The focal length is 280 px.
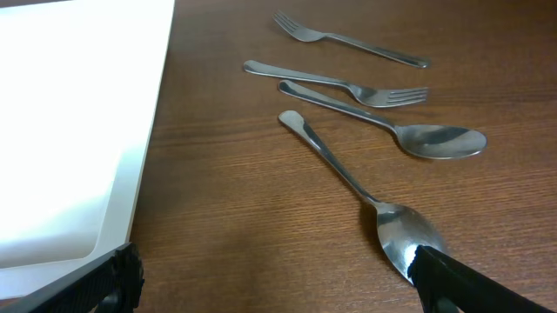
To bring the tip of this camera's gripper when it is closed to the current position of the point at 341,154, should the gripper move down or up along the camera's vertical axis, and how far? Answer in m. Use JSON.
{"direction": "up", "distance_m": 0.036}

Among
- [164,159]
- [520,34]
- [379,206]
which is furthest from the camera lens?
[520,34]

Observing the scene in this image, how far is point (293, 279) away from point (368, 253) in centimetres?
5.4

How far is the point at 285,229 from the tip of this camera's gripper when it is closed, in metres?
0.12

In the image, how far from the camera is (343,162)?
0.24 metres

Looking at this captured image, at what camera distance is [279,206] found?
21.8 centimetres

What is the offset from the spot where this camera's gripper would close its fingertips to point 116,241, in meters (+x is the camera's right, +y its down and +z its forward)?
(-0.091, 0.014, 0.065)

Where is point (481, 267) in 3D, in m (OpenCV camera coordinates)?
(0.135, 0.074, 0.184)

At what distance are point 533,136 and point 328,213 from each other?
0.19 metres

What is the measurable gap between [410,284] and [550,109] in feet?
0.73

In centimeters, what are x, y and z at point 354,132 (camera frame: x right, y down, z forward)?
(7.1, -2.1, 25.5)

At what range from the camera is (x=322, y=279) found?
0.19m

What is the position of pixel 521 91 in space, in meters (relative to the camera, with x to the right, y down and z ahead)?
(0.239, -0.062, 0.271)

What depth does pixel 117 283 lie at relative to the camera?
0.265 ft

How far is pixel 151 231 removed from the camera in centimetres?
21.3

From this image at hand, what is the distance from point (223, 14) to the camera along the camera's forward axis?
391mm

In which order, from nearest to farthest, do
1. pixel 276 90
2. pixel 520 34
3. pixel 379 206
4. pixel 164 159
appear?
pixel 379 206, pixel 164 159, pixel 276 90, pixel 520 34

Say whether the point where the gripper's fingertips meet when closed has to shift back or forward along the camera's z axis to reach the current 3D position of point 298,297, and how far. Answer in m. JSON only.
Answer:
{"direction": "forward", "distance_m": 0.086}

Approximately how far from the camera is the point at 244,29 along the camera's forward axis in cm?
36.6

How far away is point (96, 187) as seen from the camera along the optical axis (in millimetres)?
239

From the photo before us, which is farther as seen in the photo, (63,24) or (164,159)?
(63,24)

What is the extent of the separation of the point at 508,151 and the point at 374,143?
0.11 meters

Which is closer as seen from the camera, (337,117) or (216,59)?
(337,117)

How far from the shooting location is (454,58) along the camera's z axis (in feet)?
1.00

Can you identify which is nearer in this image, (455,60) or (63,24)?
(455,60)

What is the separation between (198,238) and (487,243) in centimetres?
20.3

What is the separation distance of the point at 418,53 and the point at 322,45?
0.11 m
